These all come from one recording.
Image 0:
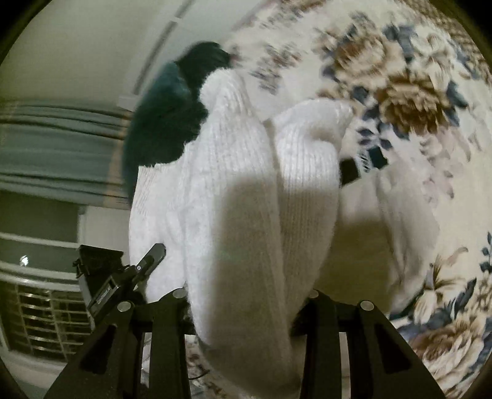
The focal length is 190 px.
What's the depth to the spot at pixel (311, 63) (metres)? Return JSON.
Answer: {"answer_m": 0.310}
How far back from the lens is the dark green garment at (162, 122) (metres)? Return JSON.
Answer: {"answer_m": 0.546}
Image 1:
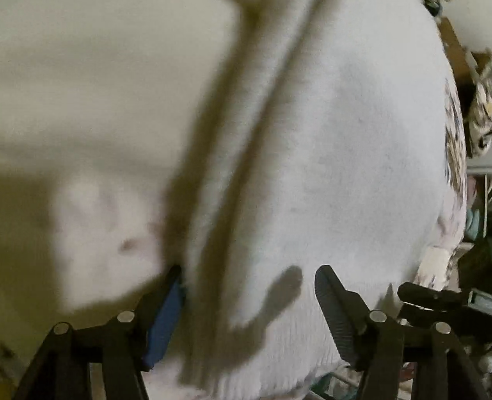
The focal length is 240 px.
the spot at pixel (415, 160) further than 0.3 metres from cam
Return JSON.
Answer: {"answer": false}
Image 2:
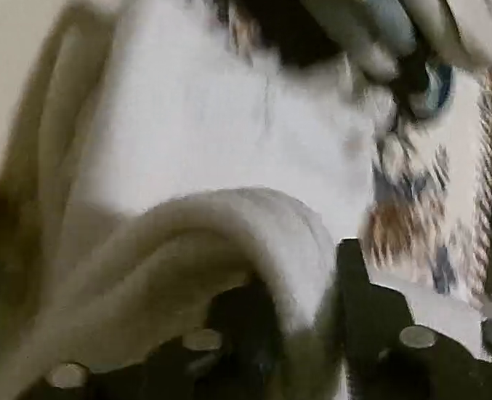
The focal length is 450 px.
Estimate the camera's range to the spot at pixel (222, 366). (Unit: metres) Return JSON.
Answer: {"answer_m": 0.080}
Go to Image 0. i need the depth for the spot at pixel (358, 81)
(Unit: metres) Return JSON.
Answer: {"answer_m": 0.235}
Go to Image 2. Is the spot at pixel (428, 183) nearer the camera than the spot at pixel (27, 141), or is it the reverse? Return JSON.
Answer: {"answer": "spot at pixel (27, 141)"}
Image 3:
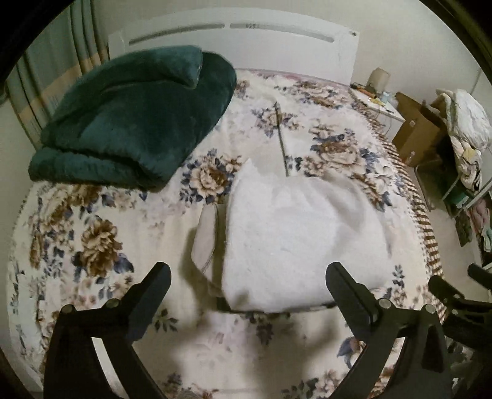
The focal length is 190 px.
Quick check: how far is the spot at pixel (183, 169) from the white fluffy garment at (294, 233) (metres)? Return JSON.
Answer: {"answer_m": 0.365}
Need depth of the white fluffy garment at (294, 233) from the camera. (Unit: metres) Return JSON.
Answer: {"answer_m": 0.231}
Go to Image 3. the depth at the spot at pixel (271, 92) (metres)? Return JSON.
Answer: {"answer_m": 0.755}
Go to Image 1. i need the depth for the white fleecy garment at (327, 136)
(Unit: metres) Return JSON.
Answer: {"answer_m": 0.107}
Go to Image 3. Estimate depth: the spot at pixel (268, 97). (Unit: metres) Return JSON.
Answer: {"answer_m": 0.727}
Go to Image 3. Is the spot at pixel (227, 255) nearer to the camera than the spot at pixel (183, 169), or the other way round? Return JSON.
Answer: {"answer": "spot at pixel (227, 255)"}
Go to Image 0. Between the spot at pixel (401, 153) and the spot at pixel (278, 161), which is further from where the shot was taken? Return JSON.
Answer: {"answer": "spot at pixel (401, 153)"}
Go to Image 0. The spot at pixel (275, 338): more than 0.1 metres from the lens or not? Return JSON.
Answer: {"answer": false}
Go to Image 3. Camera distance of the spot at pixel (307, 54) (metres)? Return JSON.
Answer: {"answer_m": 0.861}
